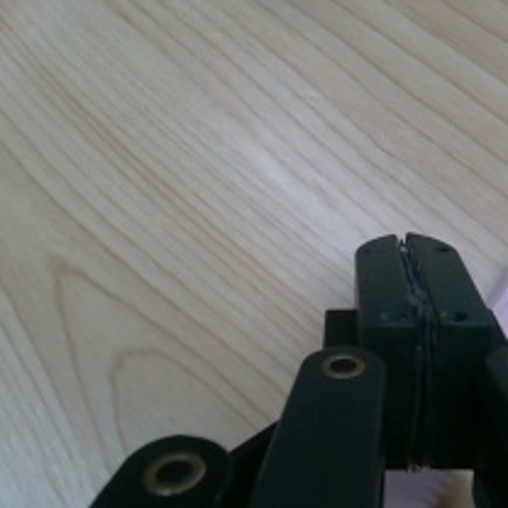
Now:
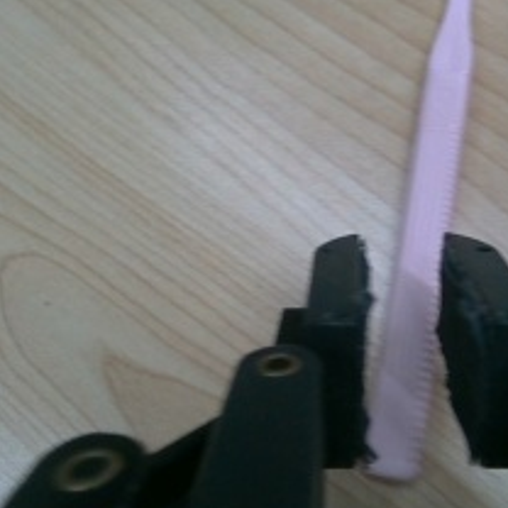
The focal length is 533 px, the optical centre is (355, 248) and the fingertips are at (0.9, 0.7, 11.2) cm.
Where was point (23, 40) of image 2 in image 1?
[146, 82]
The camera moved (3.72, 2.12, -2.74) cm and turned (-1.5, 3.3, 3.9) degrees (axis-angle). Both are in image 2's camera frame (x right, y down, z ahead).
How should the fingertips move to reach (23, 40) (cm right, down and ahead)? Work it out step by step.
Match in image 1: (146, 82)
Lens distortion: small
Corrected for the turn = (146, 82) rotated by (1.5, -3.3, -3.9) degrees = (96, 78)
Shift in x = 96 - 23 = 73 px
Pixels from centre = 96 - 355 = -259 px
Depth = (focal length × move right - pixels from centre × move ahead) / shift = (533 × 3.72 - (-259) × (-2.74)) / 73 = (1982.76 - 709.66) / 73 = 1273.1 / 73 = 17.4 cm
Right of the camera ≈ -11.0 cm
Down from the camera ≈ -6.9 cm
From the fingertips = (right, down, depth) - fingertips = (-11.0, -6.9, 17.4) - (0.9, 0.7, 11.2) = (-11.9, -7.6, 6.2) cm
Between the fingers? no
